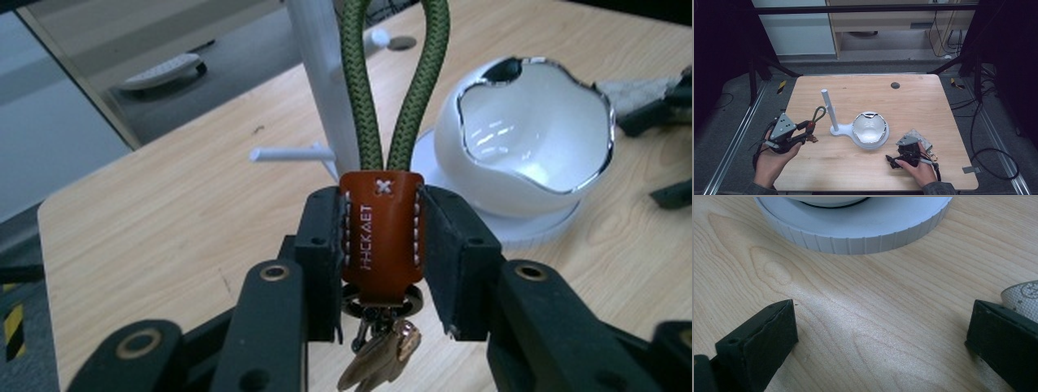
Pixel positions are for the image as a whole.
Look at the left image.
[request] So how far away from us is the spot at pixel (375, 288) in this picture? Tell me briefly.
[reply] Roughly 10.0 centimeters from the viewpoint.
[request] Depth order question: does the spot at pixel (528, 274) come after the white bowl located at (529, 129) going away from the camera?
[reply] no
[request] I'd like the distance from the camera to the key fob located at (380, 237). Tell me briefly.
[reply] It's about 10.0 centimeters away.
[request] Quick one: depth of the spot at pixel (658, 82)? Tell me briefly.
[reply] Estimated at 36.8 centimeters.
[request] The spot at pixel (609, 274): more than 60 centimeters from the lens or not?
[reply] no
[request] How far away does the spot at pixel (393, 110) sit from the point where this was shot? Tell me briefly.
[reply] Estimated at 45.0 centimeters.
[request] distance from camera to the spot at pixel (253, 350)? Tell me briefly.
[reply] 5.4 centimeters or so.
